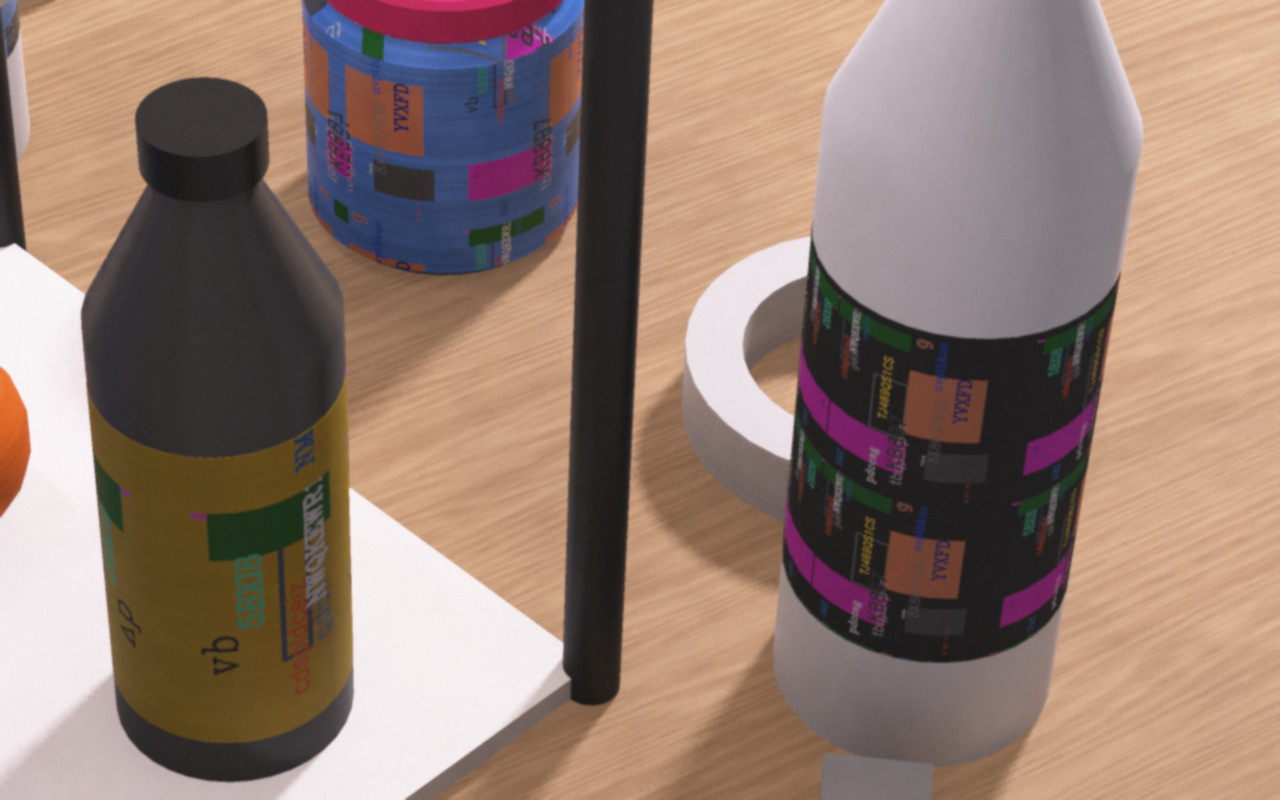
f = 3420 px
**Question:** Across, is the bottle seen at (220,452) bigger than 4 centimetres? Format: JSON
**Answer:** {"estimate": true}

